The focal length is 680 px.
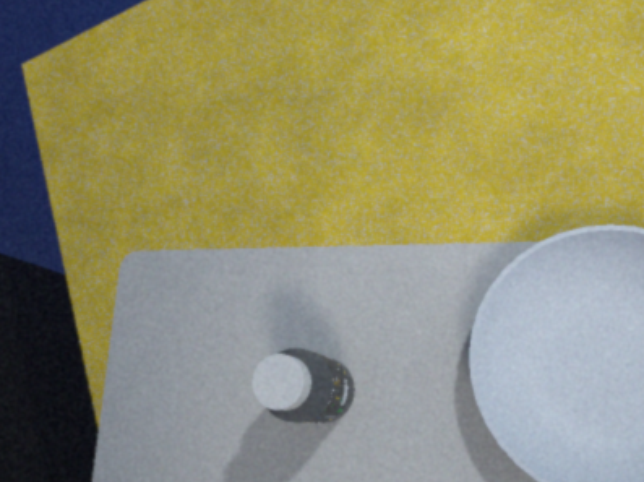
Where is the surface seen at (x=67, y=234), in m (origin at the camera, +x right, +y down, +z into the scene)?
(-0.202, -0.005, 0.548)

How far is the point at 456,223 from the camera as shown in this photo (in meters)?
0.457

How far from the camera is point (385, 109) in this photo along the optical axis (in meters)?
0.494

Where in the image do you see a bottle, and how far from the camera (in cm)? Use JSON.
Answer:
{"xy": [304, 387], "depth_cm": 37.0}

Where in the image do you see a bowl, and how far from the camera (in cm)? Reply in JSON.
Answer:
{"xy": [622, 367], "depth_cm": 40.0}

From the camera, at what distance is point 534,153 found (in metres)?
0.454

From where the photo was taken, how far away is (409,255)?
46.0 centimetres

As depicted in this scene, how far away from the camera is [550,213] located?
1.444 ft

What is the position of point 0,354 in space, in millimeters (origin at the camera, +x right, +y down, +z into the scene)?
(-395, 140, 848)

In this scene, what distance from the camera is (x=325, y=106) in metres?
0.509

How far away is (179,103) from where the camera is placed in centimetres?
54.9

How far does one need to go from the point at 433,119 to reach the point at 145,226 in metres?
0.232

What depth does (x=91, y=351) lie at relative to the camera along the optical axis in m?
0.514
